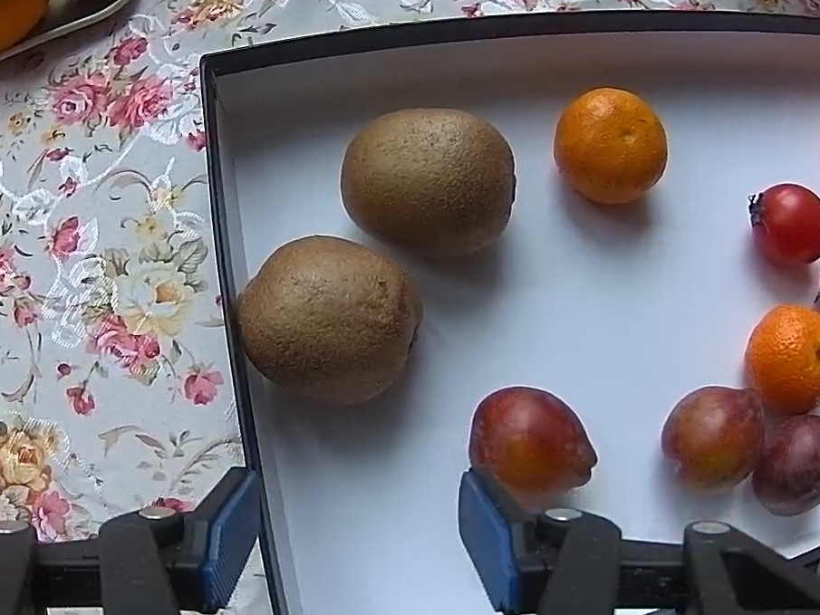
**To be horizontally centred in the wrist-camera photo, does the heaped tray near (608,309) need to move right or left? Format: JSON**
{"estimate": "left"}

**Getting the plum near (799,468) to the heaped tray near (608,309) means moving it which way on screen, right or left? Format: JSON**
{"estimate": "left"}

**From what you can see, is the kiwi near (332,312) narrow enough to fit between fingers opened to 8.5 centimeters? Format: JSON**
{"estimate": true}

